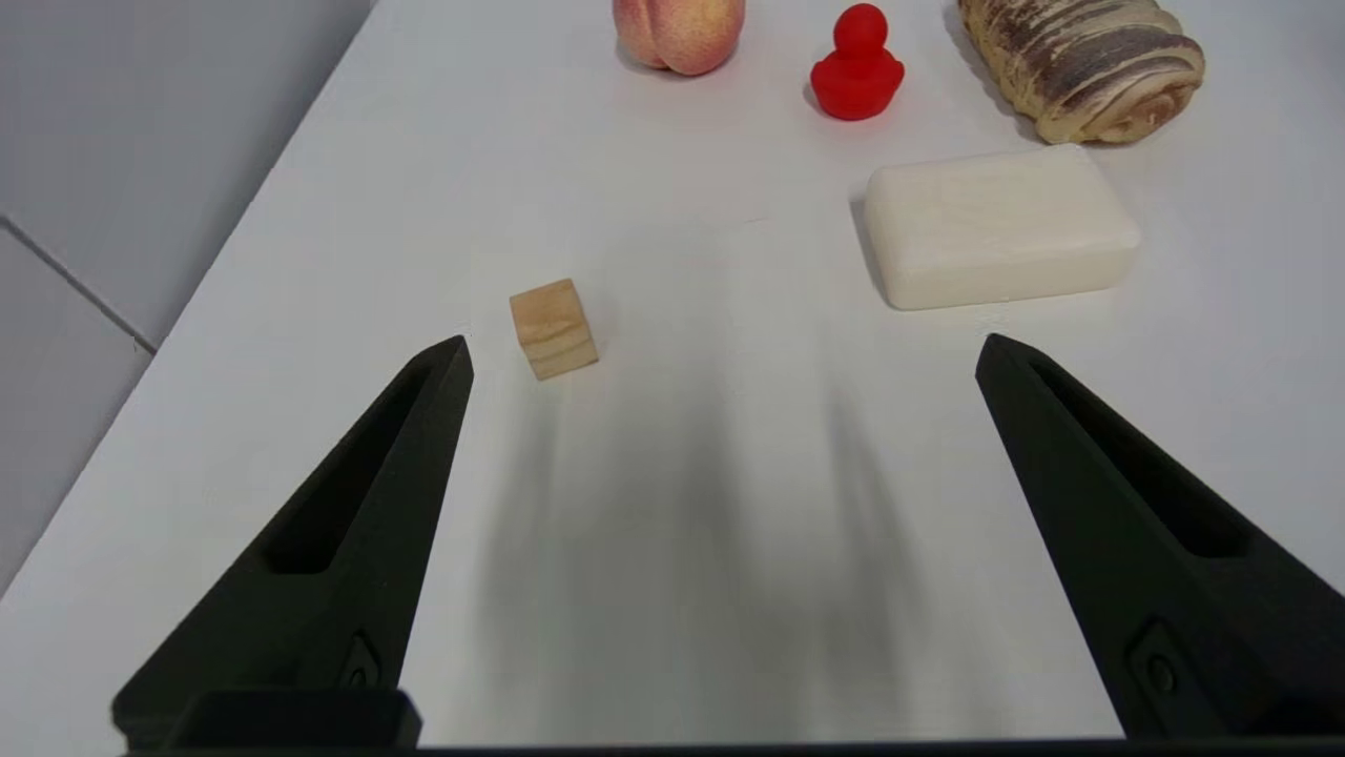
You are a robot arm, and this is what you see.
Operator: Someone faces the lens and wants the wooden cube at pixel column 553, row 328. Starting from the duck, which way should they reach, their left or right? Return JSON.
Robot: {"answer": "right"}
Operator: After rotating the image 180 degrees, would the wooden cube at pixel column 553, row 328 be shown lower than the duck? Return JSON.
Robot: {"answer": "no"}
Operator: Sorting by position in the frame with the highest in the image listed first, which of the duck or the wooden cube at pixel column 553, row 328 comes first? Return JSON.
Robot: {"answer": "the duck"}
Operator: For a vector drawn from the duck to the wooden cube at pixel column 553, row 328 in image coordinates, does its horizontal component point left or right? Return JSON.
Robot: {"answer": "left"}
